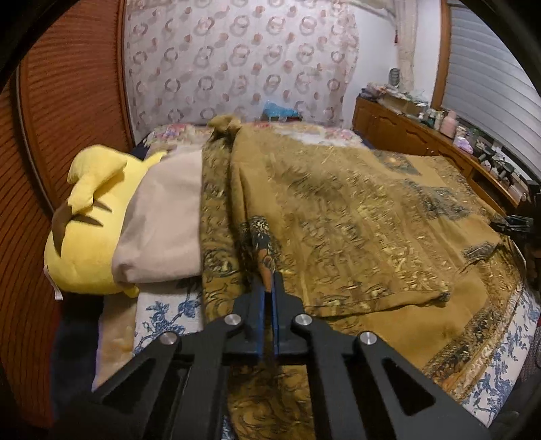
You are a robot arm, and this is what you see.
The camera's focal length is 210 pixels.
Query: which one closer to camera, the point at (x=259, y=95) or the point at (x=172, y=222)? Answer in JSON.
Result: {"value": "point at (x=172, y=222)"}
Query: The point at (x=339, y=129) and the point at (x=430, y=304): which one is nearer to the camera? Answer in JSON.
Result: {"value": "point at (x=430, y=304)"}
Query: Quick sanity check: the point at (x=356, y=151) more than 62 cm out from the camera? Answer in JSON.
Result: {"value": false}
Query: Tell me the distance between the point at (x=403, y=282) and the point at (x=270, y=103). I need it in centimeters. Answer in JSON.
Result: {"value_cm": 204.6}
